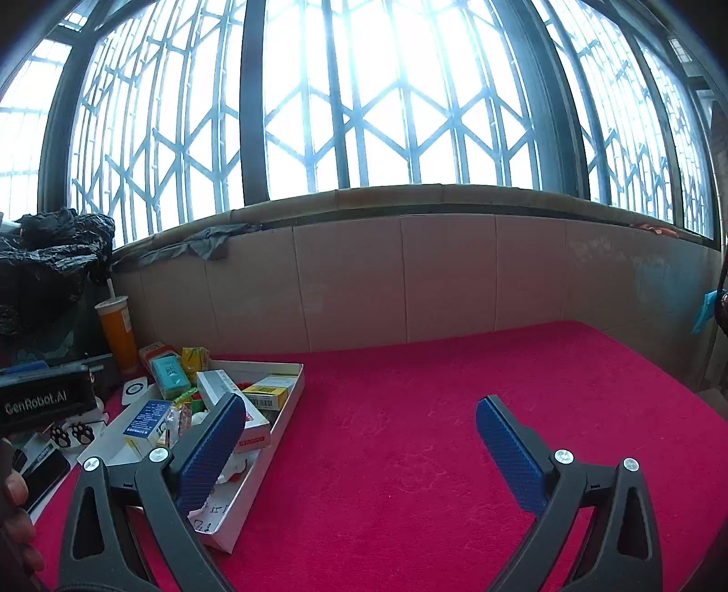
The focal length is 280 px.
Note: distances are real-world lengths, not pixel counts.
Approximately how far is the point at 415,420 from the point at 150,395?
38.8 centimetres

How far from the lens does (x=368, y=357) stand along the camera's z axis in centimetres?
50.9

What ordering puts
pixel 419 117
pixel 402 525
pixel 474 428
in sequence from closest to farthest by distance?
pixel 402 525 < pixel 474 428 < pixel 419 117

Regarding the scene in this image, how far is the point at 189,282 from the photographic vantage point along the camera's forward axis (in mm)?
500

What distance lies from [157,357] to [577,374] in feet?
2.48

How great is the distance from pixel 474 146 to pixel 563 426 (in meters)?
0.71

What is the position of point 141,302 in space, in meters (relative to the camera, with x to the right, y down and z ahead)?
(-0.496, -0.028, 0.506)

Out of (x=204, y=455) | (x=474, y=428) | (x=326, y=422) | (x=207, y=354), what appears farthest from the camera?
(x=207, y=354)

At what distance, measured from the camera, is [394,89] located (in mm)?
577

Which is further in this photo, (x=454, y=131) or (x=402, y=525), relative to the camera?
(x=454, y=131)

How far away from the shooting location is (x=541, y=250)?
0.51 metres

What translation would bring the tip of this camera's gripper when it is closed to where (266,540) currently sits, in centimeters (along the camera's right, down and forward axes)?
(-8.3, 16.5, 5.2)

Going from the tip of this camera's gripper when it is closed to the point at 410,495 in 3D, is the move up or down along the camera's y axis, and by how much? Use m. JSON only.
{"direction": "down", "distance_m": 0.136}

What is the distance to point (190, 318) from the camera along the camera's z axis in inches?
20.60

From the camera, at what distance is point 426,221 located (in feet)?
1.60

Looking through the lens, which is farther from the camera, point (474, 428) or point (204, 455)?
point (474, 428)

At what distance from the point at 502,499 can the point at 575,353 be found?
0.35 metres

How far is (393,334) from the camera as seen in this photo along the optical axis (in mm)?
551

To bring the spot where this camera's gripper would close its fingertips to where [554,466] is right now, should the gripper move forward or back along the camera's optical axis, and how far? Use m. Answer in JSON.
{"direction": "back", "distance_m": 0.072}

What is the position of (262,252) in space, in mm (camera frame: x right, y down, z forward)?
(-177, -114, 493)

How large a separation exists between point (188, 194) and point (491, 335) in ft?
2.81

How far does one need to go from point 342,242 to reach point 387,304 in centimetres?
14.2

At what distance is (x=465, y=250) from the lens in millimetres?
508

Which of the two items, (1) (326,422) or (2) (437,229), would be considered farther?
(2) (437,229)

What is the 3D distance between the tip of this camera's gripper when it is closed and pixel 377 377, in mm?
320

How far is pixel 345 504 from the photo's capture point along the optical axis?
0.22m

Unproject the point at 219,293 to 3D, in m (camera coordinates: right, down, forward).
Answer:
(-0.277, -0.041, 0.512)
